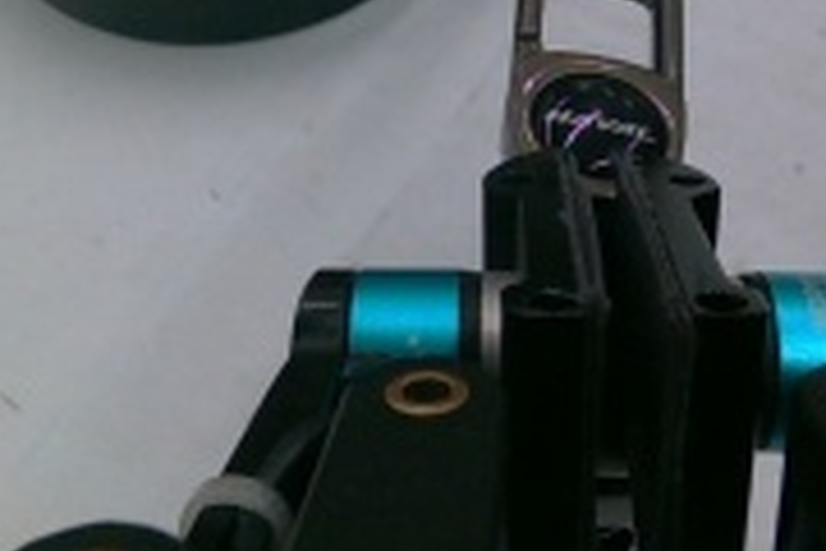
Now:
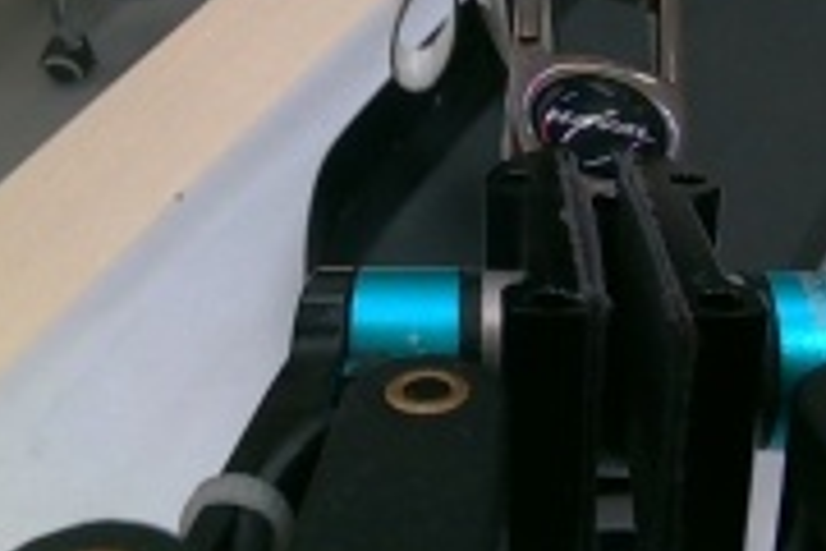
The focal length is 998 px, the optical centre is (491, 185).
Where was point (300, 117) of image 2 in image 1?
out of view
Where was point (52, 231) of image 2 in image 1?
out of view
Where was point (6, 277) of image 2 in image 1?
out of view
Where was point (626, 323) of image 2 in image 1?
on the gripper
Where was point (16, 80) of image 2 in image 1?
out of view
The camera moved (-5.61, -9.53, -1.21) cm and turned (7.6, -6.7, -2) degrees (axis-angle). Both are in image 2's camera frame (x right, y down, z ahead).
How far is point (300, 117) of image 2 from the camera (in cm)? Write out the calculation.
Match in image 1: out of view, so can't triangulate
Depth by eye ≈ 37.7 cm
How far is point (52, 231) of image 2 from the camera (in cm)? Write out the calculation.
Match in image 1: out of view, so can't triangulate
Depth by eye ≈ 37.5 cm
